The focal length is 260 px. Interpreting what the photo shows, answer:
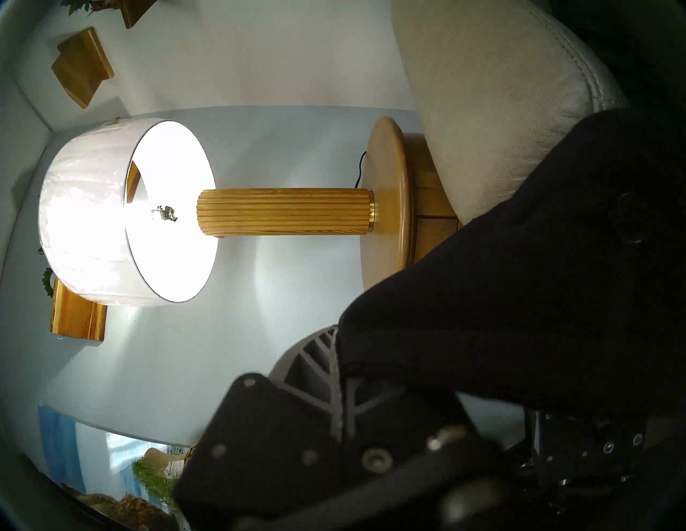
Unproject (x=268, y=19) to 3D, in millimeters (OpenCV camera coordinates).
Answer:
(-275, -937, 860)

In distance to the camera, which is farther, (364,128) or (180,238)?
(364,128)

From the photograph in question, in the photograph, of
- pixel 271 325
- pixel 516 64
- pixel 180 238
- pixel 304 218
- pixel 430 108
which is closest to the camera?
pixel 516 64

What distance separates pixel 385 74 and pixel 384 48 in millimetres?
133

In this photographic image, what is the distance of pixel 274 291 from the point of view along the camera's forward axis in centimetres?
94.3

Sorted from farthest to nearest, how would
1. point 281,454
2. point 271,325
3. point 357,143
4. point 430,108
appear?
point 357,143 → point 271,325 → point 430,108 → point 281,454

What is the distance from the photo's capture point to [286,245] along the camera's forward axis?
100.4 cm

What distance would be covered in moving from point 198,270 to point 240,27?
96.9 centimetres

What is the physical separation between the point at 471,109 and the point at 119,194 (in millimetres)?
554

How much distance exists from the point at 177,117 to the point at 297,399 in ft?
5.33

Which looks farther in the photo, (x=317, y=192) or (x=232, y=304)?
(x=232, y=304)

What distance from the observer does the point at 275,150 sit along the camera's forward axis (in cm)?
117.5

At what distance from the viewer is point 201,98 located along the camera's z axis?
1.20m

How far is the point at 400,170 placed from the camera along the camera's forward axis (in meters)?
0.42

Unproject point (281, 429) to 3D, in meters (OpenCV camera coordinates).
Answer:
(-0.014, 0.041, 0.059)

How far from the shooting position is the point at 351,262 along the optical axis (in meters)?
1.00

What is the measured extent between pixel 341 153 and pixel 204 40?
2.529ft

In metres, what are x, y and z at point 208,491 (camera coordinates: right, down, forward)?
(-0.026, 0.046, 0.042)

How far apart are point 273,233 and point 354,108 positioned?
1.00m

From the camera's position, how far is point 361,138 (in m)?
1.23

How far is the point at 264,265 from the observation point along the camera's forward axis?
973mm

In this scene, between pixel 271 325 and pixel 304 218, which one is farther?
pixel 271 325

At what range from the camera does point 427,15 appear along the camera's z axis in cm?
22.7
